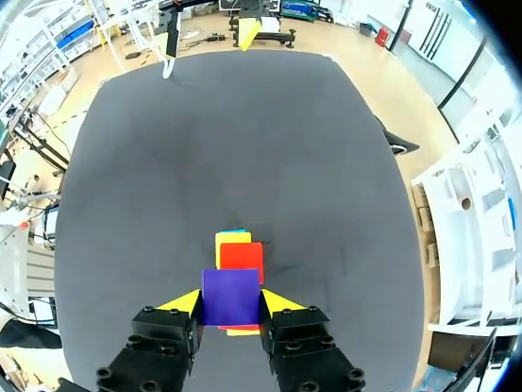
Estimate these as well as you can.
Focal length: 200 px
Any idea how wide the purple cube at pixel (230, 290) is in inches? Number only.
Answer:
1.4
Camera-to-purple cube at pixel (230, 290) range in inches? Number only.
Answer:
4.5
